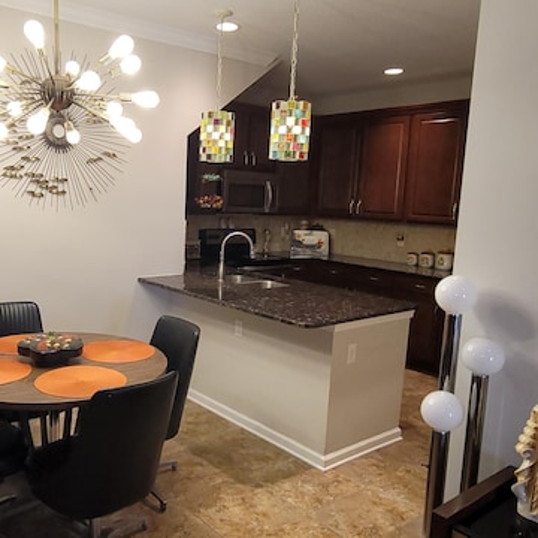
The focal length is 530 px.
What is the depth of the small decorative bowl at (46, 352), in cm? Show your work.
Edge pixels: (17, 349), (82, 349)
Real size ~ 31.3 cm
Apparent size = 82 - 17 = 65 px
Depth = focal length * real size / apparent size = 530 * 31.3 / 65 = 255.2 cm
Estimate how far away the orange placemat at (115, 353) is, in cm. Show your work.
Edge pixels: (82, 351), (157, 351)
Real size ~ 38.7 cm
Apparent size = 157 - 82 = 75 px
Depth = focal length * real size / apparent size = 530 * 38.7 / 75 = 273.5 cm
